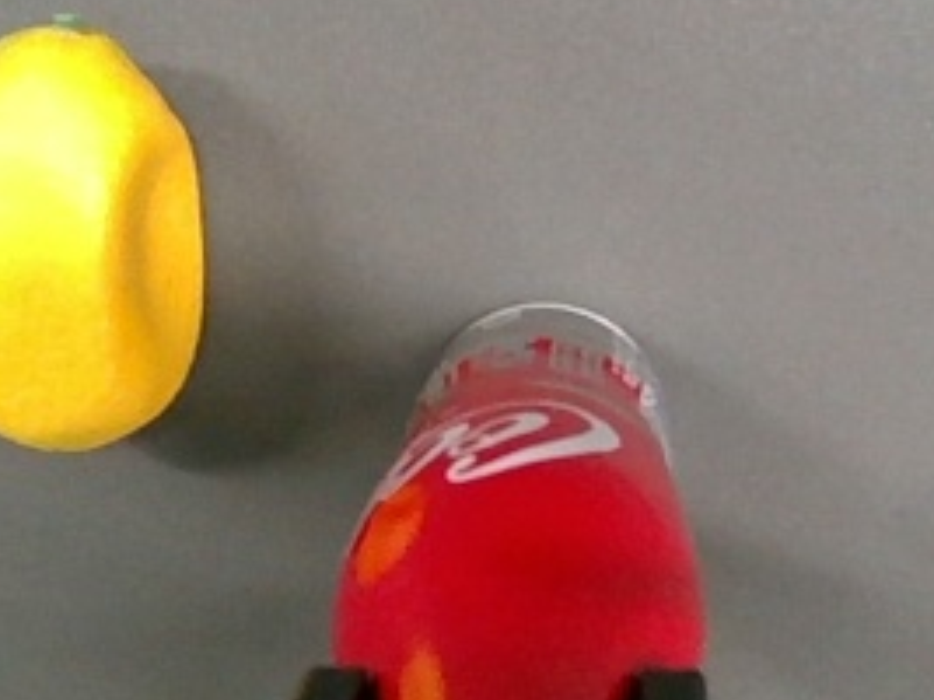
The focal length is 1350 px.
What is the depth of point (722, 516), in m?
0.281
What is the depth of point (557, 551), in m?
0.150
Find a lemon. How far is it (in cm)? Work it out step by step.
Location: (57, 194)
Edge pixels: (61, 22), (61, 449)
Size in pixels = 449 − 22 = 427 px
Physical size ≈ 7.5 cm
Depth = focal length × physical size ÷ size in pixels = 1350 × 7.5 ÷ 427 = 23.7 cm
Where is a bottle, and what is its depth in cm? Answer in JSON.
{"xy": [526, 568], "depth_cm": 14.6}
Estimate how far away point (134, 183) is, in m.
0.229
